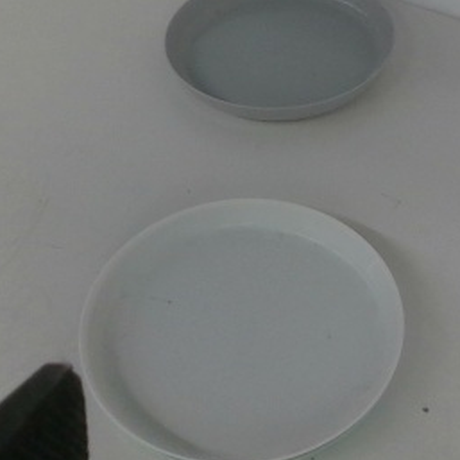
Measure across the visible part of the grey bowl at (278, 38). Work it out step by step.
Physical span ≈ 17.9 cm
Opposite edges: (165, 44), (391, 44)
Span in pixels = 391 - 165 = 226 px
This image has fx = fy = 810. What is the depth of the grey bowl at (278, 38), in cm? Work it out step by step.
Depth = focal length * physical span / span in pixels = 810 * 17.9 / 226 = 64.2 cm
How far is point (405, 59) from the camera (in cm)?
63.8
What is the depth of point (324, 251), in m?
0.512
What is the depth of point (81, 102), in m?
0.631
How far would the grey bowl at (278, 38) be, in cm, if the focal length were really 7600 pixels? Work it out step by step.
Depth = focal length * physical span / span in pixels = 7600 * 17.9 / 226 = 601.9 cm
